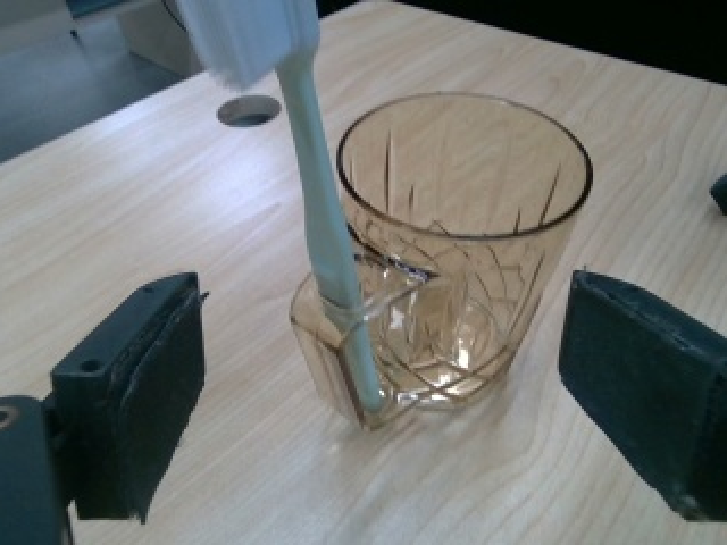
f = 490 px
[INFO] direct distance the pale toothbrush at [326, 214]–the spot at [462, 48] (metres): 0.387
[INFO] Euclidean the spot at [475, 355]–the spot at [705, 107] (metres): 0.308
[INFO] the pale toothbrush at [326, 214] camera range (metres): 0.112
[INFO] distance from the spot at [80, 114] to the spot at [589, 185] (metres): 1.752
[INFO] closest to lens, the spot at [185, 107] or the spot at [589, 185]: spot at [589, 185]
